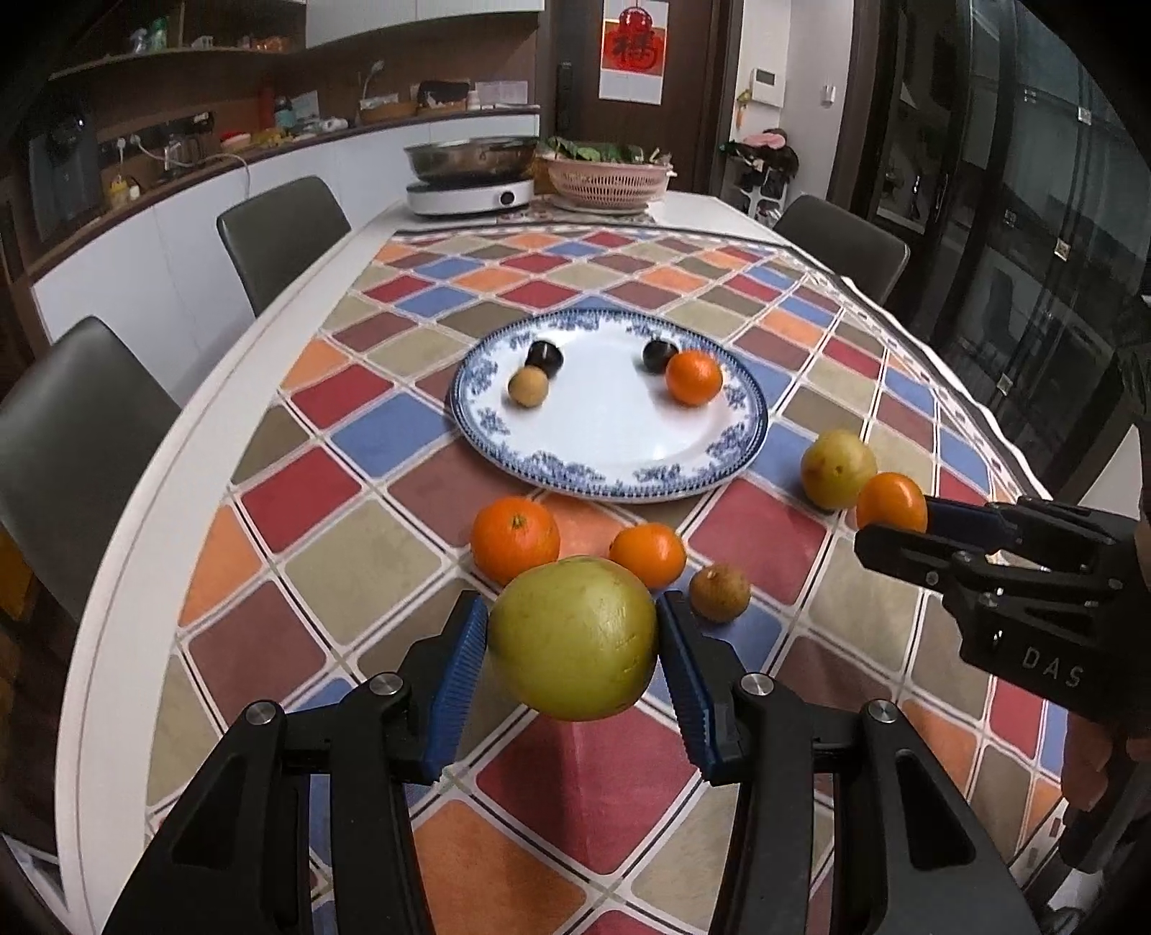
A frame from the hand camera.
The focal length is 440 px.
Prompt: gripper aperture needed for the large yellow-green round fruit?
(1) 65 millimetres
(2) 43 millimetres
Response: (2)

